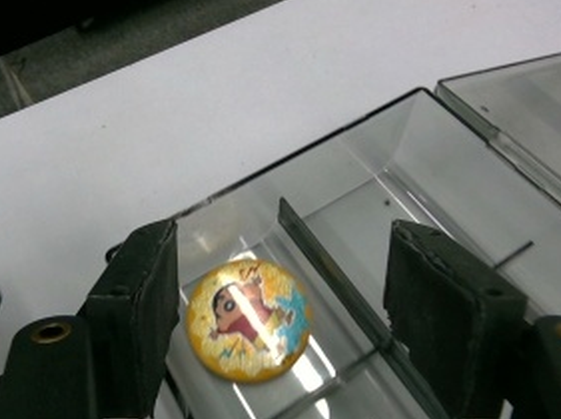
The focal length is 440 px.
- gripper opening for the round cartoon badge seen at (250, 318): 4 centimetres
